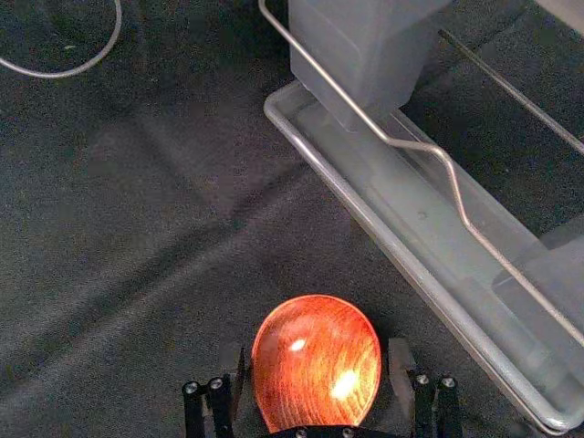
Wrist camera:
Operator: Is it more than 20cm from the camera to the point at <284, 16>?
Robot: yes
Operator: Find the distance between the point at <272, 390> and the camera.
Robot: 18.0cm
Operator: need distance the point at <284, 16> to the point at <75, 51>
Robot: 16.2cm
Operator: The point at <392, 46> or the point at <382, 276>, farther from camera?
Robot: the point at <382, 276>
